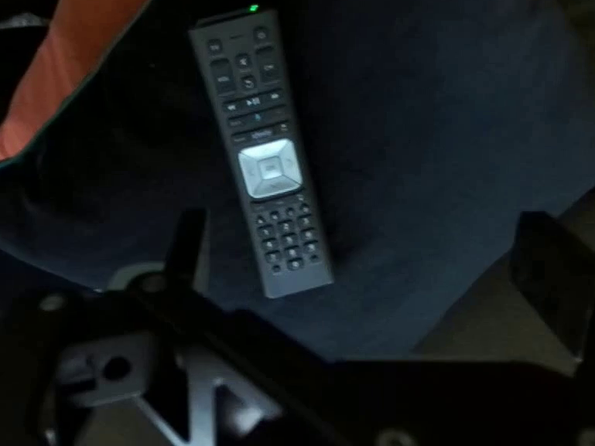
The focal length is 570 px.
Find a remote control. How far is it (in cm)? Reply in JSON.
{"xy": [235, 39], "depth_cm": 31.3}
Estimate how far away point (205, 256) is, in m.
0.14
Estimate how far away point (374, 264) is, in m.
0.41
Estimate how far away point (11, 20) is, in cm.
56.8
